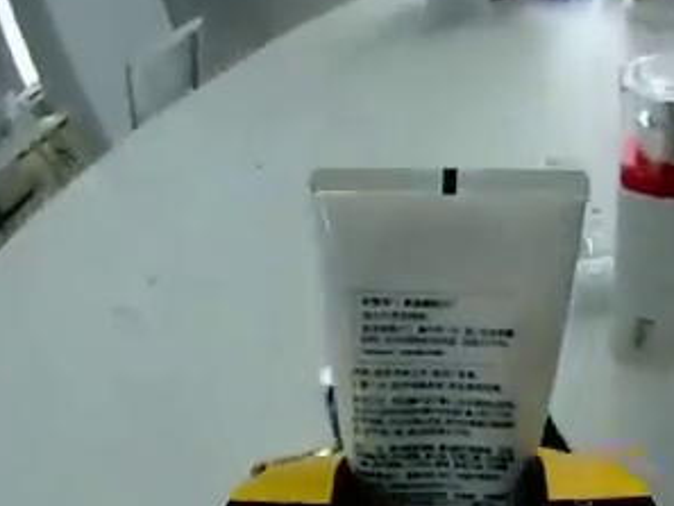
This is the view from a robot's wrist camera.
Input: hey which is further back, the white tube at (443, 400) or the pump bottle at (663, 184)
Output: the pump bottle
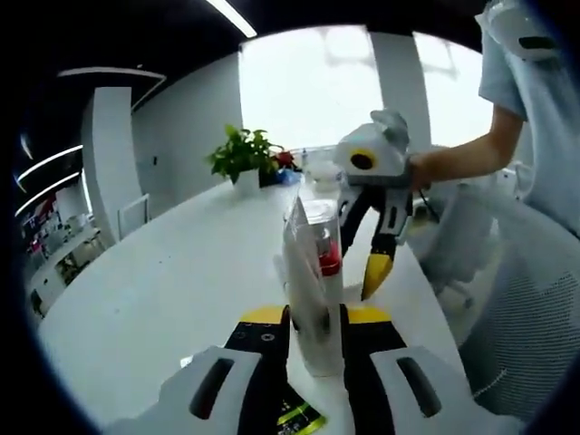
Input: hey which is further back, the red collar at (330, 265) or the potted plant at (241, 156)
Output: the potted plant
